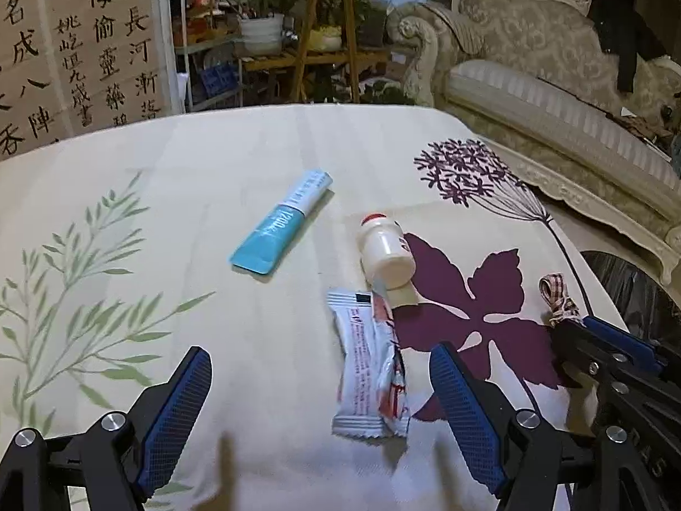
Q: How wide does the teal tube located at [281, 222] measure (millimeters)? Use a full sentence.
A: The teal tube located at [281, 222] measures 23 millimeters across.
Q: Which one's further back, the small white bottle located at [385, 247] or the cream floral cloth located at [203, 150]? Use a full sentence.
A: Between the small white bottle located at [385, 247] and the cream floral cloth located at [203, 150], the greater distance from the camera belongs to the cream floral cloth.
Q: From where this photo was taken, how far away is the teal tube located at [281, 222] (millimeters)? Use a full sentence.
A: From the lens, the teal tube located at [281, 222] is about 197 millimeters away.
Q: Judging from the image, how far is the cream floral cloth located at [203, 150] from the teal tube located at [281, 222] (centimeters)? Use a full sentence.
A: Between the cream floral cloth located at [203, 150] and the teal tube located at [281, 222], the distance is 12.9 centimeters.
